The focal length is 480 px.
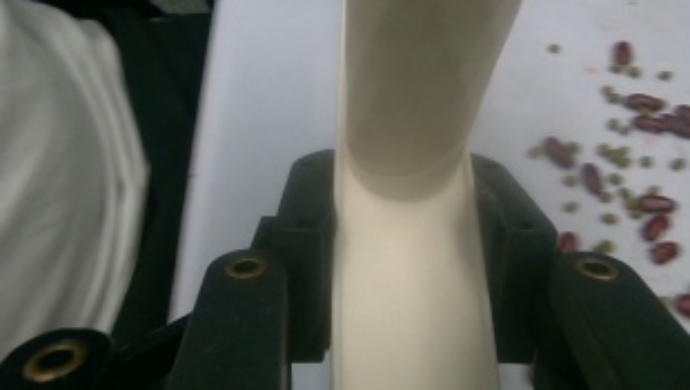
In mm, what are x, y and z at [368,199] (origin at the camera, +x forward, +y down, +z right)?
(96, 1, 5)

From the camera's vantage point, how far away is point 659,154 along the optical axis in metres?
0.20

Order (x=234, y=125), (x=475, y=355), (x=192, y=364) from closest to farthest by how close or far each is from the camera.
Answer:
(x=192, y=364)
(x=475, y=355)
(x=234, y=125)

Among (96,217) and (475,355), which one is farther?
(96,217)

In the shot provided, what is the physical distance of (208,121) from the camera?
20.8 centimetres

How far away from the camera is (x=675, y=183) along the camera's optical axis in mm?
194

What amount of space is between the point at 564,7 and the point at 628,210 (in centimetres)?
12.2

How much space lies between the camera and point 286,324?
0.06 m

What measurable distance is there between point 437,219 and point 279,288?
37mm

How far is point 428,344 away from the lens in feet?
0.26

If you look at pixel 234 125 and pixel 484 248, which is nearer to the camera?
pixel 484 248

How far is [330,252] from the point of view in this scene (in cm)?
8.7

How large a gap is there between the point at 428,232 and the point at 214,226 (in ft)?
0.37

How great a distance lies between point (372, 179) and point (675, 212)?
0.15 meters

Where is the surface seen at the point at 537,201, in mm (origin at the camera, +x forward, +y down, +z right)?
(189, 3, 76)

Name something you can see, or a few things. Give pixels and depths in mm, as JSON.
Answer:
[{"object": "brush", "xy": [419, 279], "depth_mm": 85}]

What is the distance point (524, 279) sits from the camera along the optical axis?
80 millimetres

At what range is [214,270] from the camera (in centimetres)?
7.3
